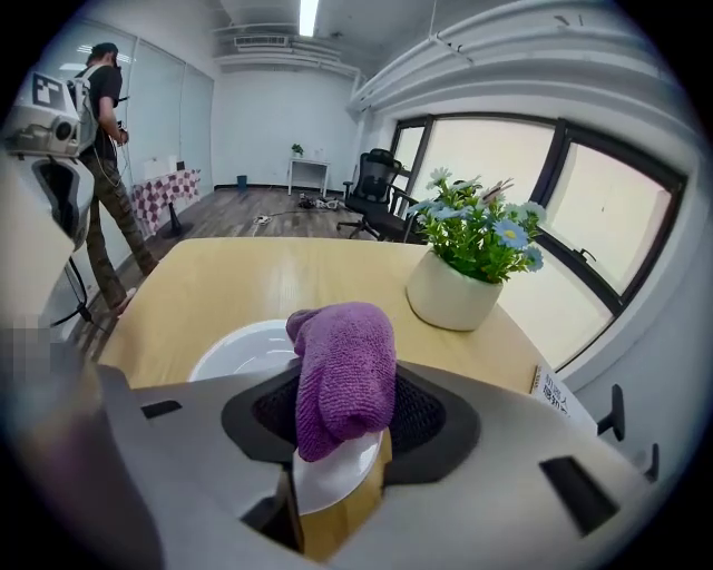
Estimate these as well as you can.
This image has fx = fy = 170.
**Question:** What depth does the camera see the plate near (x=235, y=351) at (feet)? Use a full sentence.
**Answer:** The plate near (x=235, y=351) is at a depth of 0.4 feet.

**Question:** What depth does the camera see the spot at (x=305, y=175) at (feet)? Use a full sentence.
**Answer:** The spot at (x=305, y=175) is at a depth of 10.9 feet.

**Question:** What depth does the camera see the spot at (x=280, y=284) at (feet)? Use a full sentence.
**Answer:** The spot at (x=280, y=284) is at a depth of 0.7 feet.

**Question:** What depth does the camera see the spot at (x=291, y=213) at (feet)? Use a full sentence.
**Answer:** The spot at (x=291, y=213) is at a depth of 8.1 feet.

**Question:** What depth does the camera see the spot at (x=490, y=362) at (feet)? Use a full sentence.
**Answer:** The spot at (x=490, y=362) is at a depth of 0.5 feet.

